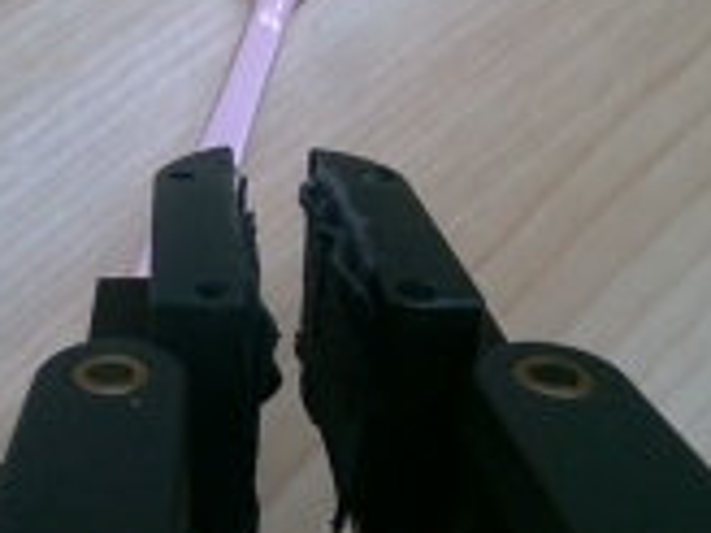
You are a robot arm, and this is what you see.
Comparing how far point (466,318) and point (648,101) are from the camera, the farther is point (648,101).
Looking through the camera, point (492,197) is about 6.3 inches away.
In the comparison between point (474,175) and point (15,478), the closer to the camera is point (15,478).
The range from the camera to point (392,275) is 3.2 inches.
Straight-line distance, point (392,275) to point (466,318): 0.3 inches.
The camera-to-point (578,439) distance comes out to 2.8 inches.
